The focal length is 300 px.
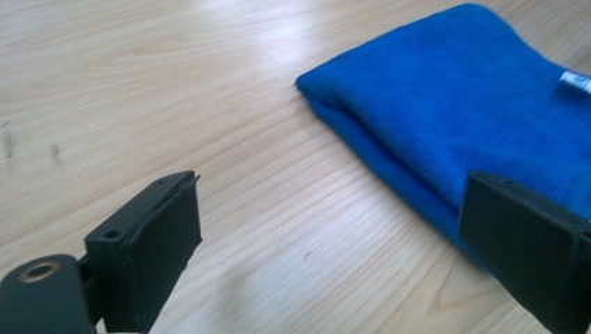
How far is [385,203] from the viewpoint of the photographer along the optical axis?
15.3 centimetres

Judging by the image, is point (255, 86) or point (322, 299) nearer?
point (322, 299)

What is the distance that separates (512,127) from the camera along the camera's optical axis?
0.169m

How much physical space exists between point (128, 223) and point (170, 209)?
0.041 ft

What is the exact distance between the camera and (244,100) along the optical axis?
0.621 feet

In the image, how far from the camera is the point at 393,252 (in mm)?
139

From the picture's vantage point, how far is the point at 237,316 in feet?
0.400

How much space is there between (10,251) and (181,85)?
0.399 feet

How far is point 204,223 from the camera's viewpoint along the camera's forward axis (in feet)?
0.471

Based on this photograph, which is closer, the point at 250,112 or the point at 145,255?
the point at 145,255

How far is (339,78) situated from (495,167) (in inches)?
3.63

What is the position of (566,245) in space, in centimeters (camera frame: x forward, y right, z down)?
(6.2, 5.6, 1.6)

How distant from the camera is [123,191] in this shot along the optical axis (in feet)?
0.498

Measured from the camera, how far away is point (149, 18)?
0.237m

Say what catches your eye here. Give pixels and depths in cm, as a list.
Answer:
- cloth (453, 105): 17.6 cm

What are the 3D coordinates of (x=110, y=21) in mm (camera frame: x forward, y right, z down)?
(233, -144, -113)

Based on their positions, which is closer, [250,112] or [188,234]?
[188,234]

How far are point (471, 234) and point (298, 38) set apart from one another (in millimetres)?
188
